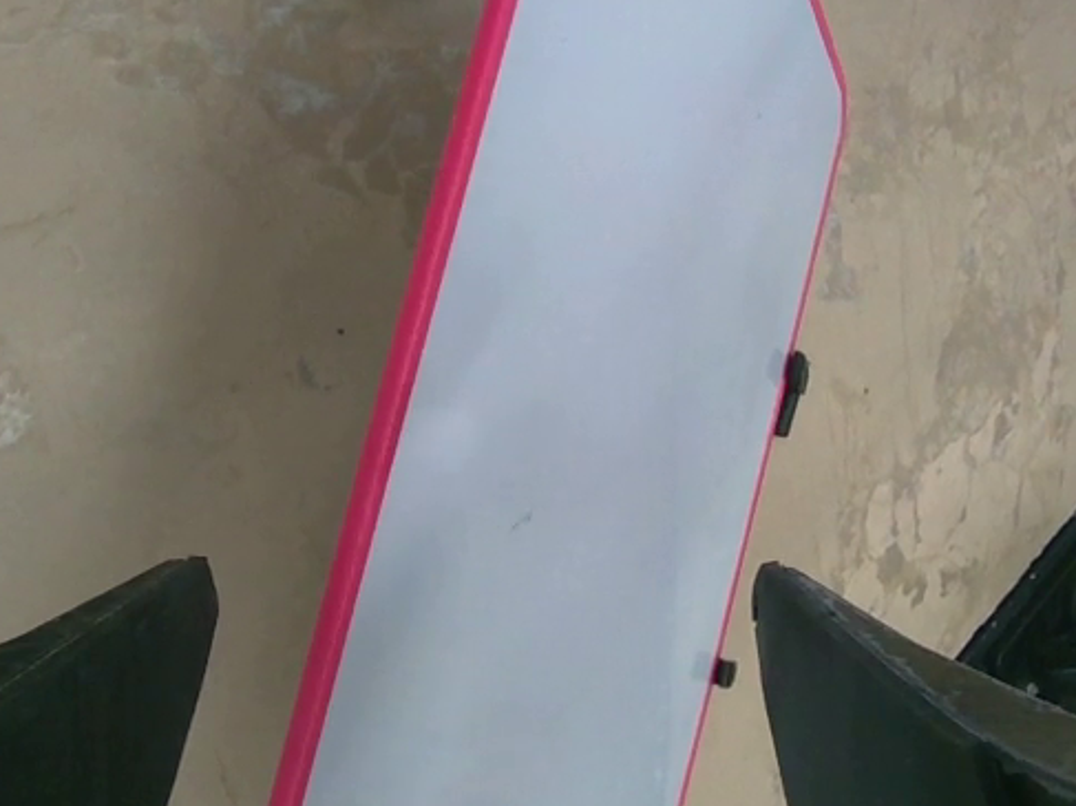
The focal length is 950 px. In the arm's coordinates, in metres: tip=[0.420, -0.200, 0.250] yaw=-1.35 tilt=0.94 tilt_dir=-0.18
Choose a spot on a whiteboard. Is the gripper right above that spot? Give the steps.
Whiteboard: pixel (504, 685)
Where the gripper would land: (361, 543)
Offset right in the image ~ 0.058 m
Offset up in the image ~ -0.048 m
Image right, in the arm's axes = (cos(yaw), sin(yaw)) = (cos(-1.35), sin(-1.35)) = (0.219, -0.976)
Image up, in the arm's axes = (-sin(yaw), cos(yaw)) = (0.976, 0.219)
Move = offset right * image right + offset up * image up = 0.058 * (0.219, -0.976) + (-0.048) * (0.976, 0.219) = (-0.034, -0.067) m
Goal = tip + move = (0.420, -0.200) + (-0.034, -0.067) = (0.386, -0.267) m
Length of the move = sqrt((-0.034)**2 + (-0.067)**2) = 0.075 m
Lined up (within 0.02 m)? 0.075 >= 0.02, so no
